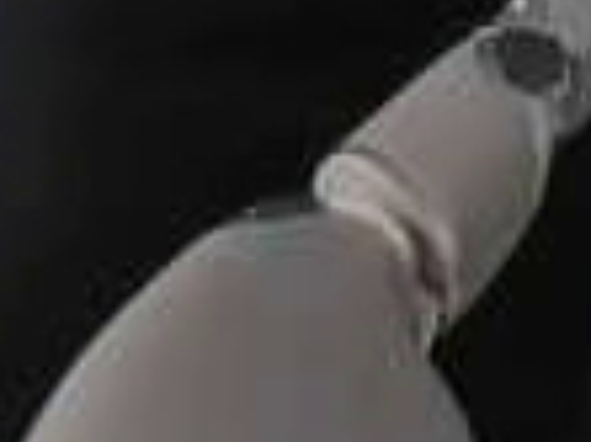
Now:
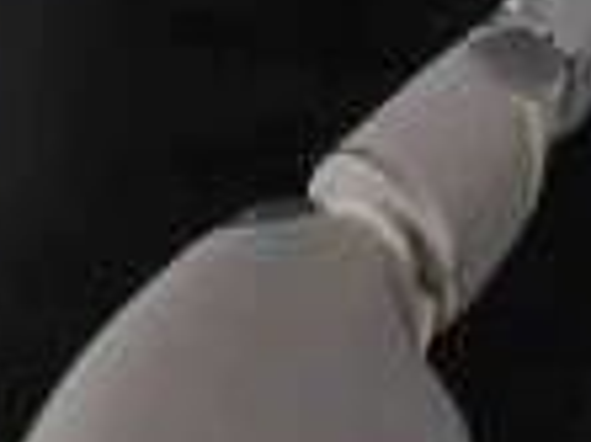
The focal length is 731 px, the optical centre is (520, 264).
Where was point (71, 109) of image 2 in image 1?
[85, 118]
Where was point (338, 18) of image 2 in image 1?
[352, 33]
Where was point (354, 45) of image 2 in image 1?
[368, 60]
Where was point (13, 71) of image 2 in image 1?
[28, 79]
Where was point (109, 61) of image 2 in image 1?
[123, 70]
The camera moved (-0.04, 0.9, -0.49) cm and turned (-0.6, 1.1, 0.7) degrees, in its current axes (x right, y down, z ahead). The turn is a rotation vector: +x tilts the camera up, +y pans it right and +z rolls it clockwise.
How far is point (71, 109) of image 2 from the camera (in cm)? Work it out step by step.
Match in image 1: (85, 118)
Lens distortion: too large to triangulate
Depth ≈ 99.9 cm
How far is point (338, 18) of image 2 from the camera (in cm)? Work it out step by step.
Match in image 1: (352, 33)
Lens distortion: too large to triangulate
Depth ≈ 86.4 cm
